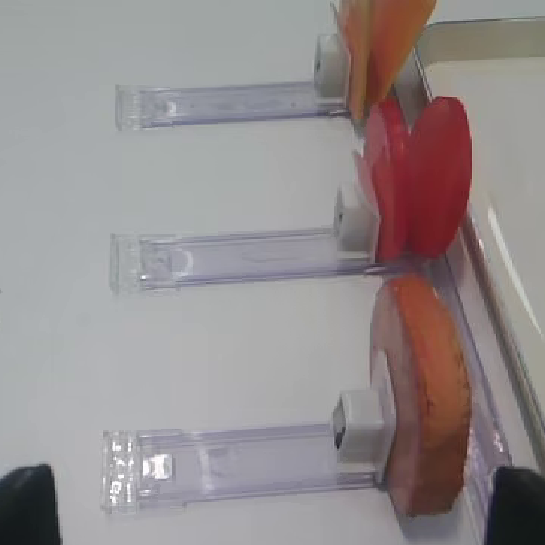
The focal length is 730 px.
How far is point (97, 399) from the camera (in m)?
0.359
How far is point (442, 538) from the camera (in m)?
0.320
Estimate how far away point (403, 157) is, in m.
0.350
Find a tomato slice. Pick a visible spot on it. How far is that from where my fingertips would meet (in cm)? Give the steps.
Where the fingertips would meet: pixel (273, 493), depth ≈ 12.1 cm
Tomato slice: pixel (439, 142), depth ≈ 35.6 cm
Ahead = object depth - fingertip depth = 35.6 - 12.1 = 23.5 cm
Right of the fingertips ≈ 8.2 cm
Down from the fingertips ≈ -11.7 cm
Straight-line distance = sqrt(ahead^2 + right^2 + down^2) = sqrt(23.5^2 + 8.2^2 + (-11.7)^2) = 27.5 cm
